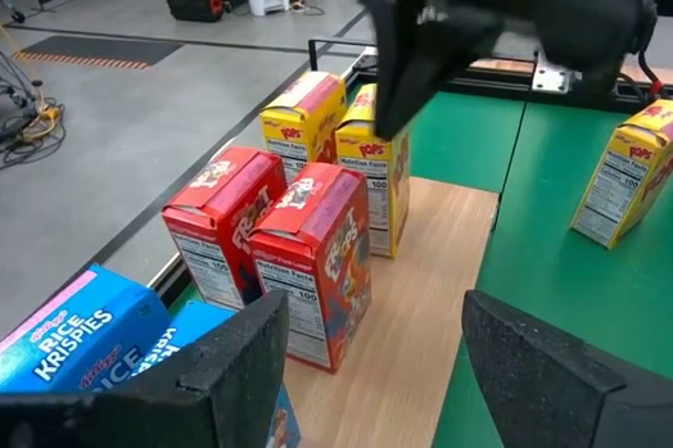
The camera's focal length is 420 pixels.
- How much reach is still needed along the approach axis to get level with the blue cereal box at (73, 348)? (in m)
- 0.05 m.
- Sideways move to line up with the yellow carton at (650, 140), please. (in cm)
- Right 24 cm.
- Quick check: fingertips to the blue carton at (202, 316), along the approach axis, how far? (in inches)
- 2 in.
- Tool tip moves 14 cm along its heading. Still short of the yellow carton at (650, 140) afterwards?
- Yes.
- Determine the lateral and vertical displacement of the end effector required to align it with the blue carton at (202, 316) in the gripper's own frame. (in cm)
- Left 7 cm; down 4 cm.
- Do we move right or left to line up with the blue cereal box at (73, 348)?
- Left.
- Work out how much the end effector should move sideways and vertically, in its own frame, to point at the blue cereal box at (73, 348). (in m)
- Left 0.12 m; down 0.05 m.
